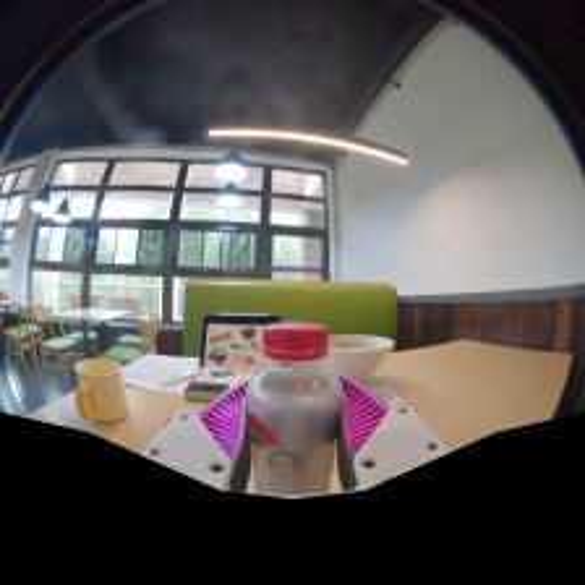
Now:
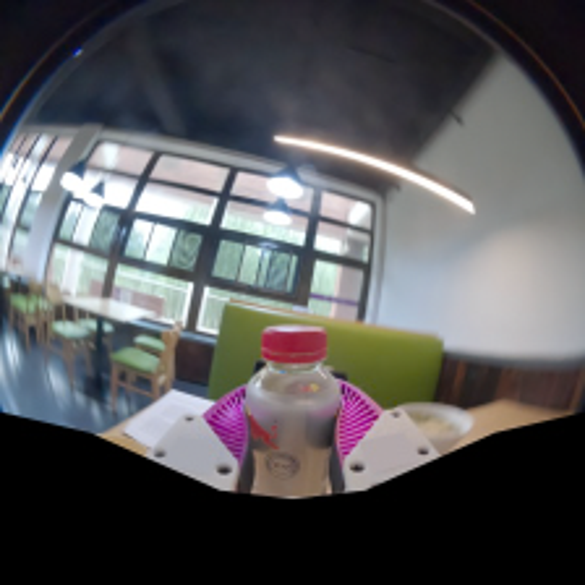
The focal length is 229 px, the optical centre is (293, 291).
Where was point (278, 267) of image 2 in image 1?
[238, 247]
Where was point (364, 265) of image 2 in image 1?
[321, 232]
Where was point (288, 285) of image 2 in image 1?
[250, 263]
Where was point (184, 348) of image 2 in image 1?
[163, 339]
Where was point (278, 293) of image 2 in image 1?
[242, 272]
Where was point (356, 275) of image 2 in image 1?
[315, 243]
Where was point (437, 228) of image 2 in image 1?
[384, 183]
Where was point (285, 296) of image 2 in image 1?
[249, 273]
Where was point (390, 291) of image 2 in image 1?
[349, 251]
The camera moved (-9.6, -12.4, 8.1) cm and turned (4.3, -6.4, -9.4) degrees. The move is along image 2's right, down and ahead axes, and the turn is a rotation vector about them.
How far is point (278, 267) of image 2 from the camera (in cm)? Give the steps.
Same point in image 1: (238, 247)
Lens distortion: small
Without the rotation = (238, 247) rotated by (-4.3, 6.4, 9.4) degrees = (271, 259)
Disparity in y = 259 - 267 = -8 px, too small to triangulate
Depth ~ 289.0 cm
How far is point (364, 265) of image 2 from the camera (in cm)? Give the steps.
Same point in image 1: (321, 232)
Lens distortion: small
Without the rotation = (321, 232) rotated by (-4.3, 6.4, 9.4) degrees = (355, 256)
Disparity in x = 355 - 364 = -9 px, too small to triangulate
Depth ~ 305.0 cm
